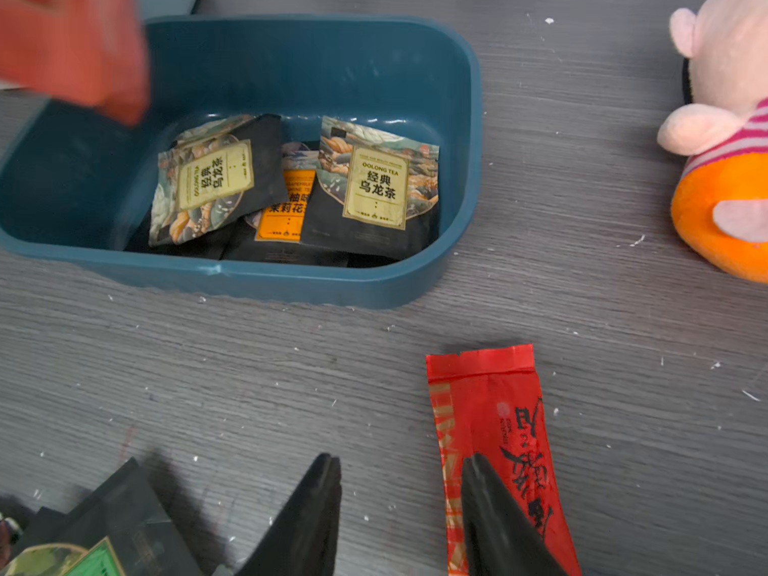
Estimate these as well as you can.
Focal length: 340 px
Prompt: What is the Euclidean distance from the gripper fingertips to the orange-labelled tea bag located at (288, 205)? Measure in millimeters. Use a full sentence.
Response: The orange-labelled tea bag located at (288, 205) is located 153 millimeters from the end effector's fingertips.

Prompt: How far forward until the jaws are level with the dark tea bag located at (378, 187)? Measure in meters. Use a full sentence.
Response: Moving straight along its axis, the tool tip reaches the level of the dark tea bag located at (378, 187) after 0.138 meters.

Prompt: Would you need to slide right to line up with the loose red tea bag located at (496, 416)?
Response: Yep.

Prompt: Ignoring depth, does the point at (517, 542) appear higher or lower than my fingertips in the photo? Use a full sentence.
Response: In the photo, the point at (517, 542) appears lower than the fingertips.

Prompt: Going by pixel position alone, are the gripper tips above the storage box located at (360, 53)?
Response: Nope.

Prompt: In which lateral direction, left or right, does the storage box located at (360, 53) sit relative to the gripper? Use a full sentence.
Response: For alignment with the storage box located at (360, 53), the direction of travel is left.

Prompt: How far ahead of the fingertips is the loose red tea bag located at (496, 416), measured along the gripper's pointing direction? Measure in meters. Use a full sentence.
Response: Counting only the direction the gripper points, the loose red tea bag located at (496, 416) is ahead of the jaw tips by 0.050 meters.

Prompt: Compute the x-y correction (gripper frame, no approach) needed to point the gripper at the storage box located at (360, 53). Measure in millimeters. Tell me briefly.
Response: Move 33 millimeters left and 109 millimeters up.

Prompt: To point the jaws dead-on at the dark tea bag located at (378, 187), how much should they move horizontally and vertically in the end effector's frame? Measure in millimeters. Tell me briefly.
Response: It's 20 millimeters left and 41 millimeters up.

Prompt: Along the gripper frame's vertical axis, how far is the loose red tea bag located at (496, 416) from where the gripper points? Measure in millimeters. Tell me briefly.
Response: Move the gripper 36 millimeters down.

